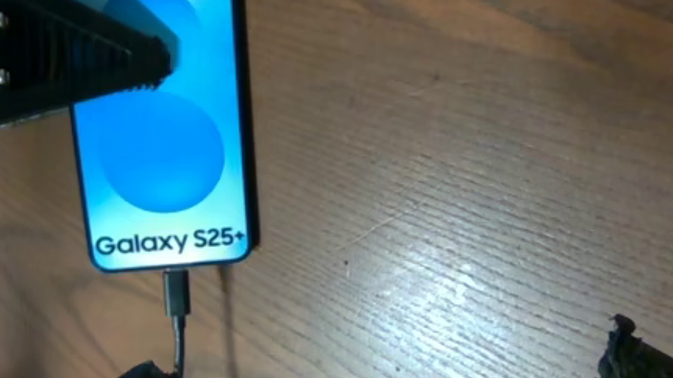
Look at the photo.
[request] Depth estimate for the surface at (35,322), please. Report lengths in millimetres.
[reply] 371
[request] Given 400 mm, is the surface at (569,146) nearer the camera than that? Write 1 for yes and 0 for no.
[reply] 1
[request] Say which is more distant from the camera: the surface at (417,260) or the surface at (665,77).
[reply] surface at (417,260)
[request] Please compute the straight-line distance between the surface at (46,103) and the surface at (35,322). Report lengths in millimetres.
[reply] 227
